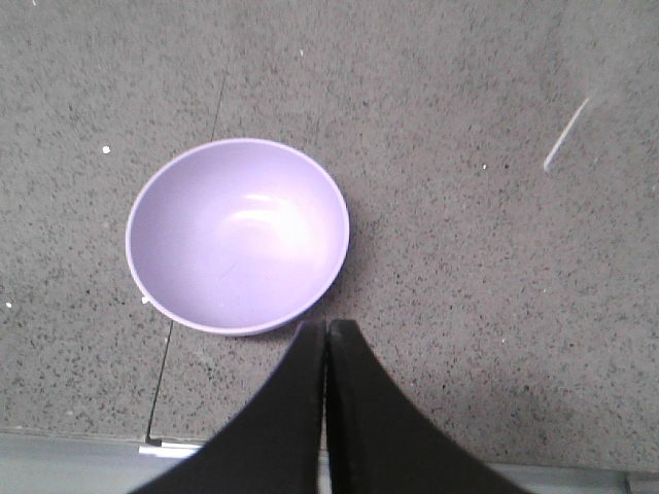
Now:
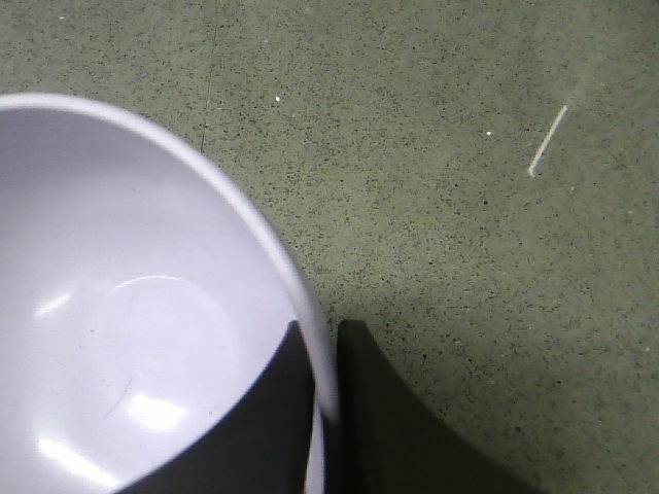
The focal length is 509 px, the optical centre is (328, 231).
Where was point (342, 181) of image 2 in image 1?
[361, 135]
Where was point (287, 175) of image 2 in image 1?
[306, 125]
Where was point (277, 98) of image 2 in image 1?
[301, 51]
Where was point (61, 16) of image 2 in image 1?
out of view
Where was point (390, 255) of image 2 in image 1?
[406, 210]
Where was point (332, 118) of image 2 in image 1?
[355, 75]
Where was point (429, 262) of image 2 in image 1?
[445, 220]
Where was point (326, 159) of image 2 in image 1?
[347, 113]
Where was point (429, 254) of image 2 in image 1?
[446, 212]
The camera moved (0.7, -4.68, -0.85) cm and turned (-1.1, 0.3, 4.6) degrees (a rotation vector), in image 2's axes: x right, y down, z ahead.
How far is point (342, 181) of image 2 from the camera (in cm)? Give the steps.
Same point in image 1: (361, 135)
Lens distortion: small
Corrected for the turn = (361, 135) rotated by (1.1, -0.3, -4.6) degrees = (350, 123)
Disparity in y = 123 - 181 = -58 px
Pixels from centre = 123 - 231 = -108 px
Depth = (focal length × move down - pixels from centre × move ahead) / disparity = (509 × (-4.68) - (-108) × (-0.85)) / (-58) = (-2382.12 - 91.8) / (-58) = -2473.92 / (-58) = 42.7 cm
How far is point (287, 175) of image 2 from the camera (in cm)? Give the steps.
Same point in image 1: (306, 125)
Lens distortion: small
Corrected for the turn = (306, 125) rotated by (1.1, -0.3, -4.6) degrees = (294, 117)
Disparity in y = 117 - 175 = -58 px
Pixels from centre = 117 - 231 = -114 px
Depth = (focal length × move down - pixels from centre × move ahead) / disparity = (509 × (-4.68) - (-114) × (-0.85)) / (-58) = (-2382.12 - 96.9) / (-58) = -2479.02 / (-58) = 42.7 cm
